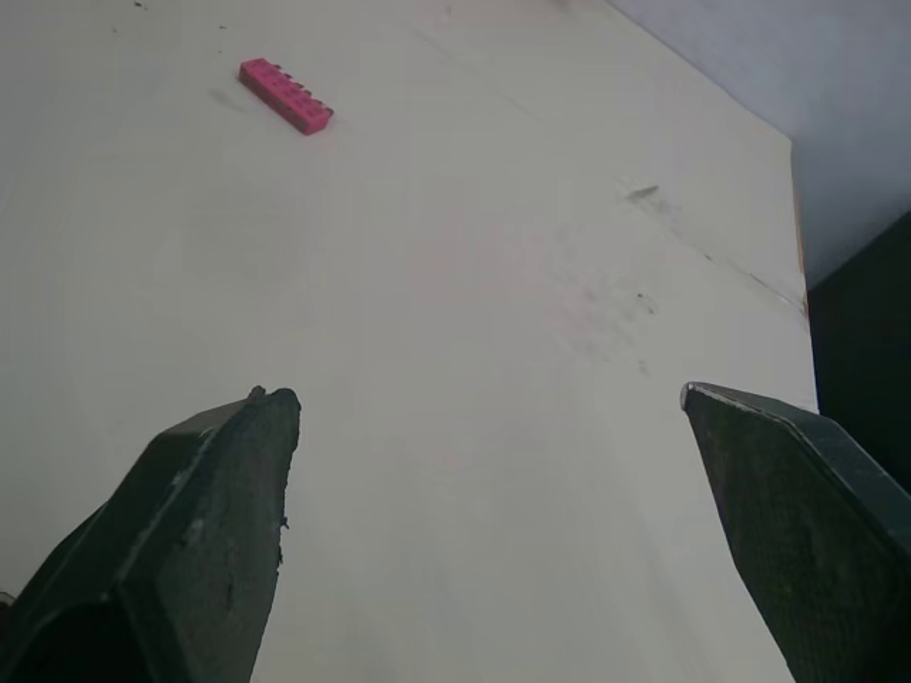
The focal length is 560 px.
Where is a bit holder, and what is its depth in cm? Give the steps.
Pixel: (285, 94)
Endpoints: (244, 62), (323, 127)
Size in pixels = sqrt((323 - 244)^2 + (127 - 62)^2) = 102 px
Actual size ≈ 4.9 cm
Depth = focal length * actual size / size in pixels = 560 * 4.9 / 102 = 26.9 cm
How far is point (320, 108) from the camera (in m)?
0.27
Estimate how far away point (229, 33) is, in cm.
28.0
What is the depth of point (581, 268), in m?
0.29
